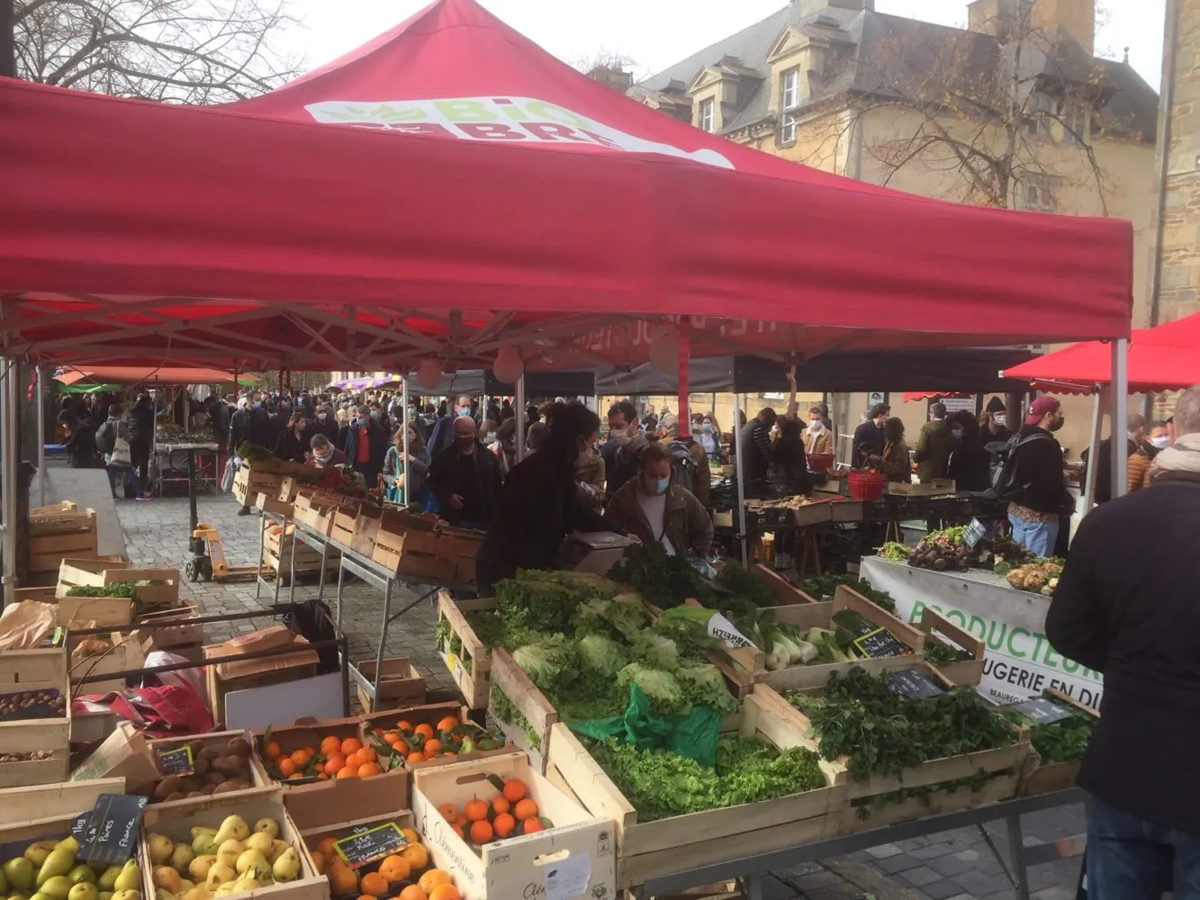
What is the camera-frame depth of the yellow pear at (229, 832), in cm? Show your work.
Edges: (215, 834), (249, 834)
Actual size across the view ≈ 10.4 cm
Size in pixels = 249 - 215 = 34 px
Focal length ≈ 850 px
Distance from the camera = focal length · actual size / size in pixels = 850 · 10.4 / 34 = 260.0 cm
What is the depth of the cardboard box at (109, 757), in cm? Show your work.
Edges: (129, 722), (73, 782)
Actual size across the view ≈ 26.8 cm
Size in pixels = √((129 - 73)² + (782 - 722)²) = 82 px
Distance from the camera = focal length · actual size / size in pixels = 850 · 26.8 / 82 = 277.8 cm
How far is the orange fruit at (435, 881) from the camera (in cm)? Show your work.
Edges: (419, 886), (449, 874)
Actual size across the view ≈ 9.7 cm
Size in pixels = √((449 - 419)² + (886 - 874)²) = 32 px
Distance from the camera = focal length · actual size / size in pixels = 850 · 9.7 / 32 = 257.7 cm
